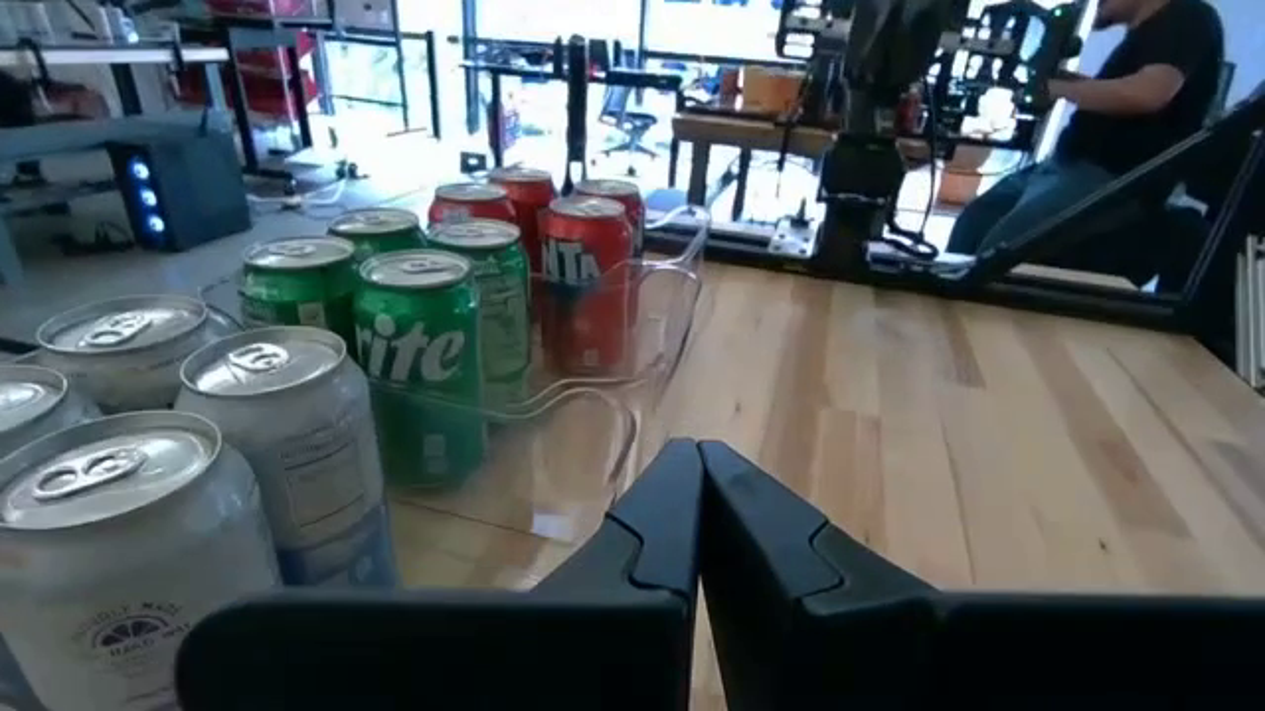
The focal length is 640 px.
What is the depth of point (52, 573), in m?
0.17
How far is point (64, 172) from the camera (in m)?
3.06
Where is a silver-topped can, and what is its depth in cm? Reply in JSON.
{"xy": [273, 382], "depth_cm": 22.2}
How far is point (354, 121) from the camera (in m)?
4.02
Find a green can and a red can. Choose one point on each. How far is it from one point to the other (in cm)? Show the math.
Green can: at (420, 461), depth ≈ 34.5 cm
Red can: at (586, 253), depth ≈ 44.7 cm
Offset in the image plane ≈ 15.3 cm
Depth offset = 44.7 − 34.5 = 10.2 cm
Straight-line distance = √(offset in the image plane² + depth offset²) = √(15.3² + 10.2²) = 18.4 cm
